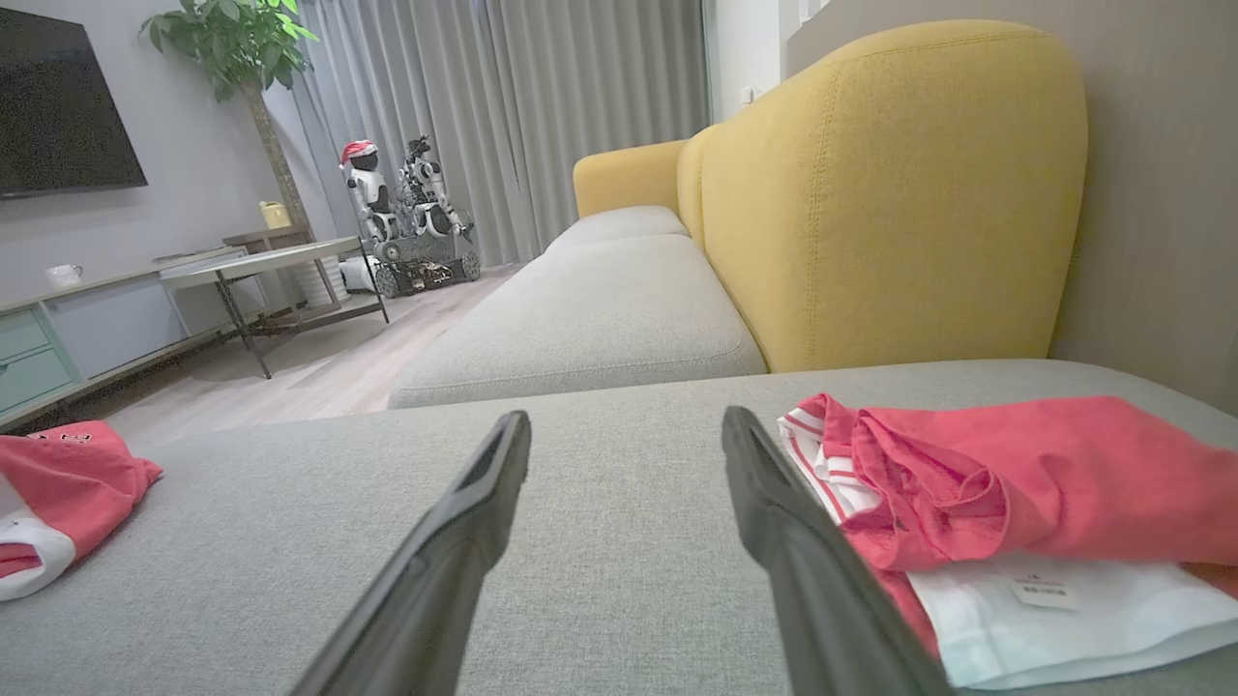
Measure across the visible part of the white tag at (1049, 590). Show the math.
Physical size ≈ 2.7 cm
Endpoints: (1011, 586), (1074, 594)
Size in the image = √((1074 - 1011)² + (594 - 586)²) = 64 px
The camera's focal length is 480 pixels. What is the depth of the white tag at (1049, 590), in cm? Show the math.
Depth = focal length × physical size / size in the image = 480 × 2.7 / 64 = 20.2 cm
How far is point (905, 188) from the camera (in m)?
0.47
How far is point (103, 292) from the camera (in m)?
1.80
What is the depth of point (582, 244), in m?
1.63
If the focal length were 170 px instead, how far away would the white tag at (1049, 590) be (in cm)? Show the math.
Depth = focal length × physical size / size in the image = 170 × 2.7 / 64 = 7.2 cm
